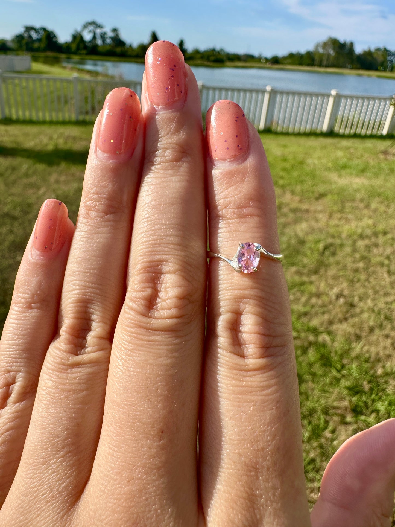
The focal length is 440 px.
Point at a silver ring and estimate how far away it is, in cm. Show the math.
Location: (246, 257)
Opposite edges: (207, 258), (281, 254)
Apparent size = √((281 - 207)² + (258 - 254)²) = 74 px
Actual size ≈ 1.7 cm
Depth = focal length · actual size / apparent size = 440 · 1.7 / 74 = 10.1 cm
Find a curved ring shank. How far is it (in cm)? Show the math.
Location: (235, 261)
Opposite edges: (207, 258), (282, 255)
Apparent size = √((282 - 207)² + (258 - 255)²) = 75 px
Actual size ≈ 1.8 cm
Depth = focal length · actual size / apparent size = 440 · 1.8 / 75 = 10.6 cm
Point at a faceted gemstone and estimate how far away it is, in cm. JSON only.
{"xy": [248, 257], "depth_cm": 10.2}
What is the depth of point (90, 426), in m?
0.100
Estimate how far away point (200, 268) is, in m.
0.108
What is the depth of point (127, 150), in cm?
10.9
